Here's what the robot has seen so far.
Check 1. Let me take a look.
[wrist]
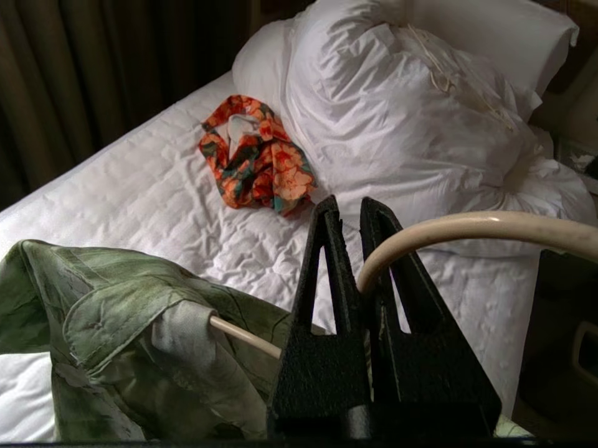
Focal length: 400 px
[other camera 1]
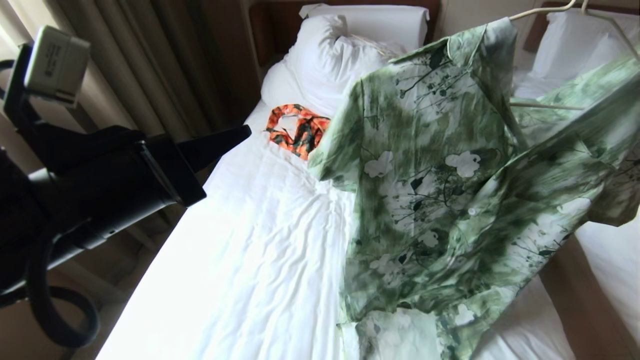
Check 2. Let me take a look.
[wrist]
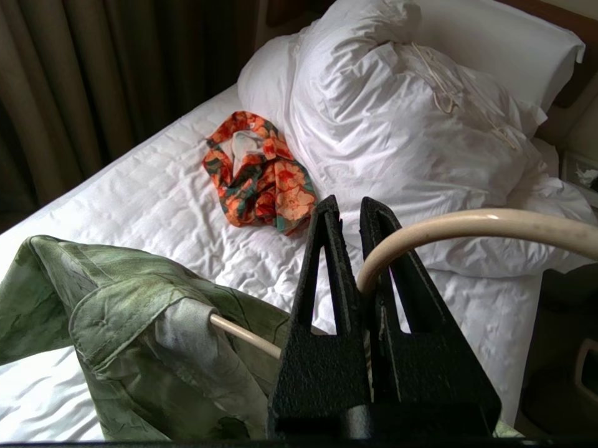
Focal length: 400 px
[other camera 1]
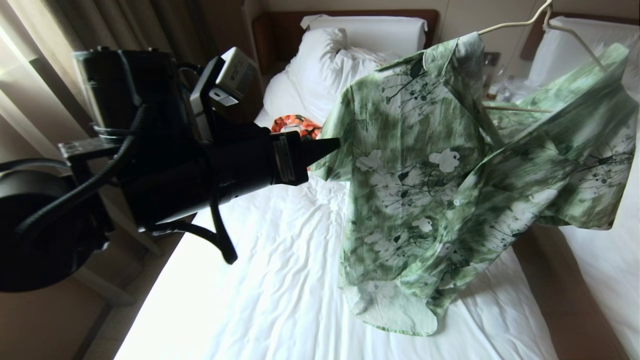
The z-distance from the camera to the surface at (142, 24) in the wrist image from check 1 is 175.7 centimetres.
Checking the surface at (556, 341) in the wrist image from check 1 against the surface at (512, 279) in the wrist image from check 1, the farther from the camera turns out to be the surface at (556, 341) in the wrist image from check 1.
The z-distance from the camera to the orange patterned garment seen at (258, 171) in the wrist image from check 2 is 103.1 centimetres.
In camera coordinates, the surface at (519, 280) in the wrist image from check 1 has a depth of 100.8 centimetres.
